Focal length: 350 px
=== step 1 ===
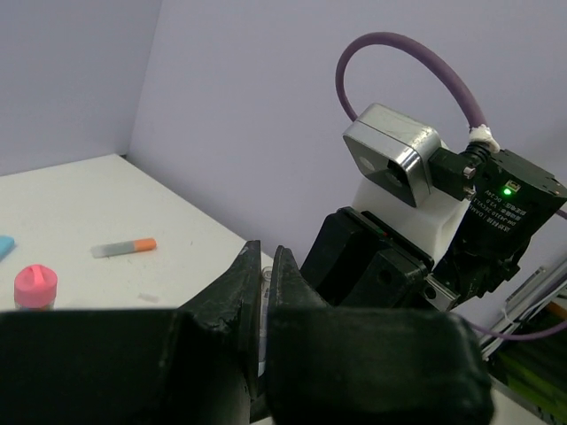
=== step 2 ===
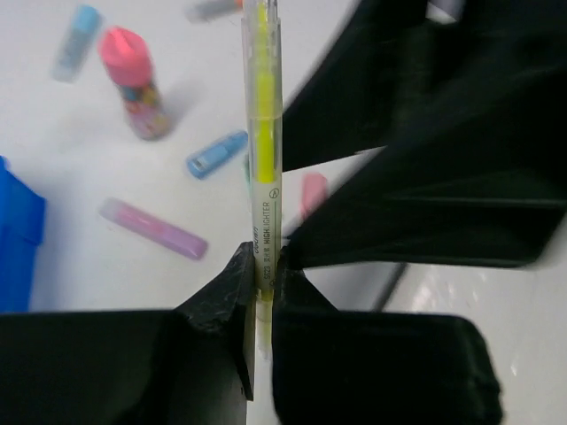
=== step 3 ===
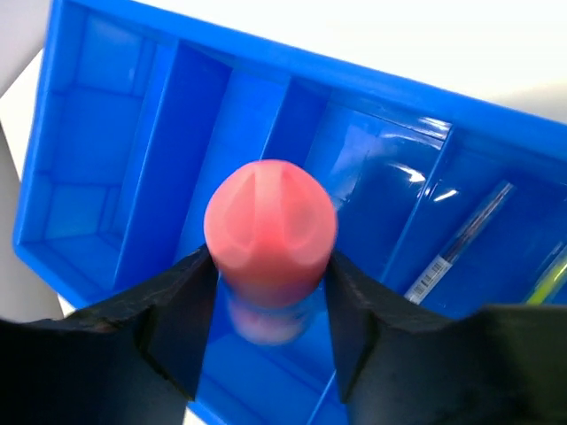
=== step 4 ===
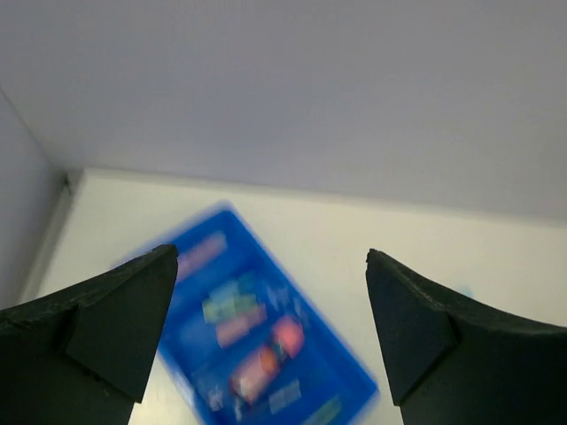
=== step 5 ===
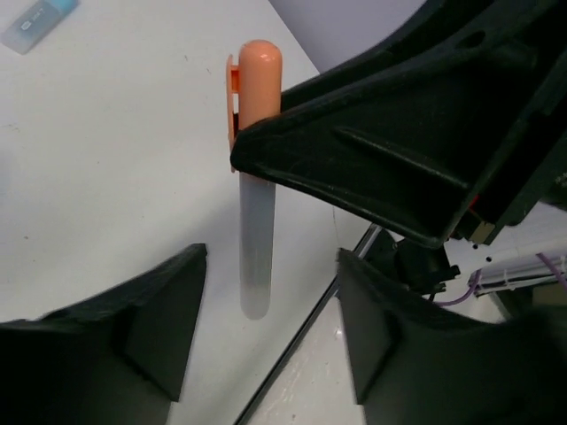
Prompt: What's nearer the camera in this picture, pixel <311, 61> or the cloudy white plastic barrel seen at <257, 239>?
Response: The cloudy white plastic barrel seen at <257, 239>

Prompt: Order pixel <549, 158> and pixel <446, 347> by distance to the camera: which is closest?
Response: Pixel <446, 347>

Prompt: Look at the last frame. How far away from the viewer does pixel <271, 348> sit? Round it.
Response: 43 centimeters

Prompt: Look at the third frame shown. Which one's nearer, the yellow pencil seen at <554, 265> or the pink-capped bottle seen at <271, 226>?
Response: The pink-capped bottle

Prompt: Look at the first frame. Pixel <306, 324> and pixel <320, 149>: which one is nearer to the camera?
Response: Pixel <306, 324>

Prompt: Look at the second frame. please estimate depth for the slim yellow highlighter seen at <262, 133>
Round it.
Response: 9 centimeters

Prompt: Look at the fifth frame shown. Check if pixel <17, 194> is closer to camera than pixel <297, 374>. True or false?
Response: True

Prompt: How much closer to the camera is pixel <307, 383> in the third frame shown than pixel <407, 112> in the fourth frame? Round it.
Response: 25 centimeters

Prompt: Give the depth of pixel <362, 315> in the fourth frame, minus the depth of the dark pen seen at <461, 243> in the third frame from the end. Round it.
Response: 39 centimeters

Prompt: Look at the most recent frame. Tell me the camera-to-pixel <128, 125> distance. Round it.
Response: 42 centimeters

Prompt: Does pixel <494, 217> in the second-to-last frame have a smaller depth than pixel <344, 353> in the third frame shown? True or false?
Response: False

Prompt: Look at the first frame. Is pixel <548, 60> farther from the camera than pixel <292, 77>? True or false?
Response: False

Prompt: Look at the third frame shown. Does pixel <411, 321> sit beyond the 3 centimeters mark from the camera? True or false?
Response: True

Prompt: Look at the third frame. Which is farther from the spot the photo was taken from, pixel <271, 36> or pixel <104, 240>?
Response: Pixel <104, 240>

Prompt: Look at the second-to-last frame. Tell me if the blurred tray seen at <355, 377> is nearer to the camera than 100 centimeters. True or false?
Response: True

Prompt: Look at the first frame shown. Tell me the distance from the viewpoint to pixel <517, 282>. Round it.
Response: 68 centimeters

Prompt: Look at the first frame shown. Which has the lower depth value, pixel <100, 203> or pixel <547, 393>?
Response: Pixel <100, 203>

